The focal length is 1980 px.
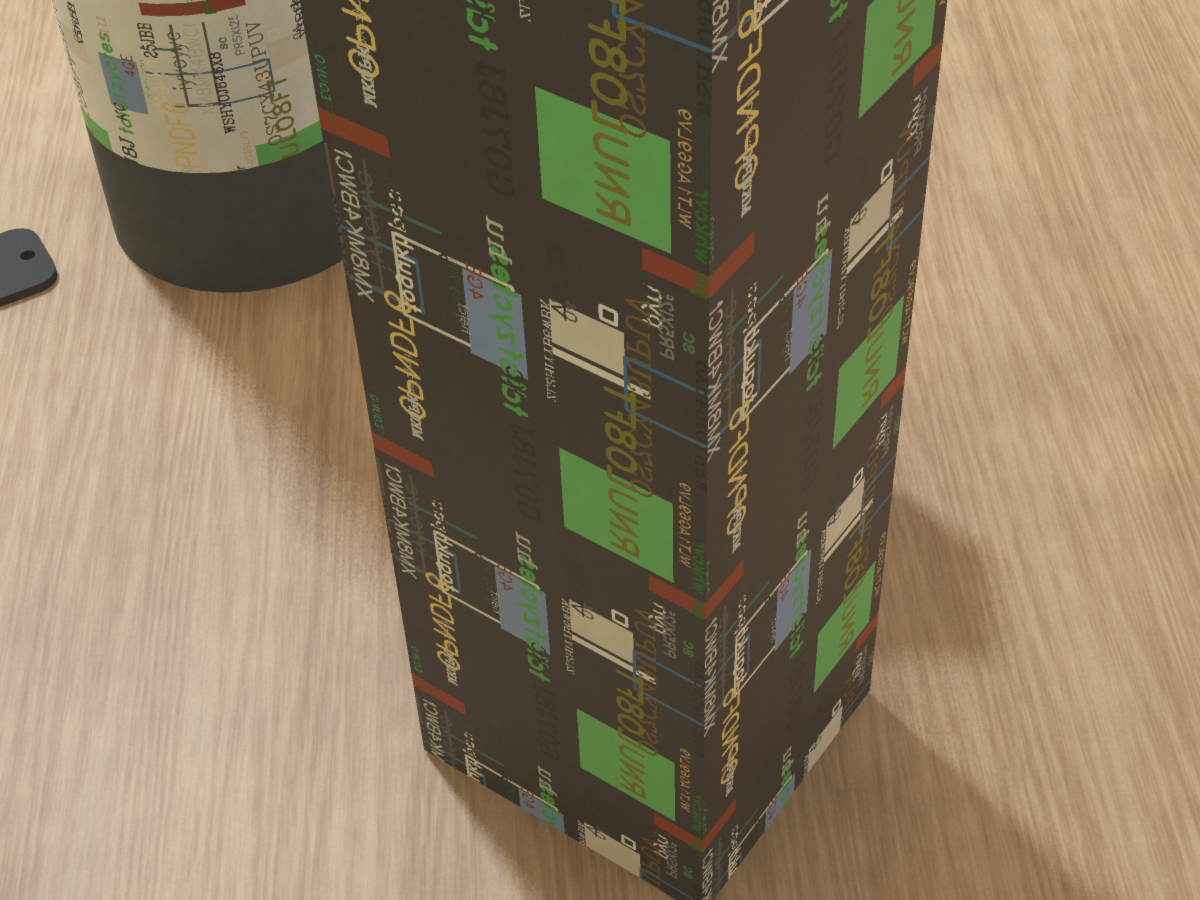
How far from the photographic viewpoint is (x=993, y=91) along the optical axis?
57.1cm

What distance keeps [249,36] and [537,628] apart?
0.18 m

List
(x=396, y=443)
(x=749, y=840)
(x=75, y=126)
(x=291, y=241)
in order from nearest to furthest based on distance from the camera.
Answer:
(x=396, y=443), (x=749, y=840), (x=291, y=241), (x=75, y=126)

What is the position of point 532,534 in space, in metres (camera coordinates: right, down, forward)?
(-0.012, 0.014, 0.337)

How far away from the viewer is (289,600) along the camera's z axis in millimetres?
448

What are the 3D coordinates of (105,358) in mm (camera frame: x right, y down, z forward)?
(-126, -23, 505)

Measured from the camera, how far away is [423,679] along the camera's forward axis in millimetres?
397

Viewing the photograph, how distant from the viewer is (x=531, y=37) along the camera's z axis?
0.848 feet

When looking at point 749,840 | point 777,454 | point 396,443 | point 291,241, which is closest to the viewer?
point 777,454

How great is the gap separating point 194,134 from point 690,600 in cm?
22.3

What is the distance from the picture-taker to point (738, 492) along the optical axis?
31.0 centimetres

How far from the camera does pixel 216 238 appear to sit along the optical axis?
507 mm

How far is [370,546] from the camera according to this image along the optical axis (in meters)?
0.46

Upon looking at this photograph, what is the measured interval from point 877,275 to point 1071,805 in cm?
14.0

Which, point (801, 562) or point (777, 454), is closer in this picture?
point (777, 454)

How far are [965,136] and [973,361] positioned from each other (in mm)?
91

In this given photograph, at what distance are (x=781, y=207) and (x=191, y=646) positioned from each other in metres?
0.21

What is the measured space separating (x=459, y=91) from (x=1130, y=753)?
0.22 m

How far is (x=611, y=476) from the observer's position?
31.1 centimetres

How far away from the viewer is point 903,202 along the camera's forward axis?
31.9 cm

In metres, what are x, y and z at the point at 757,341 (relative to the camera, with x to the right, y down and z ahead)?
(0.023, -0.016, 0.291)

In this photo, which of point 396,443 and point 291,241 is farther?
point 291,241
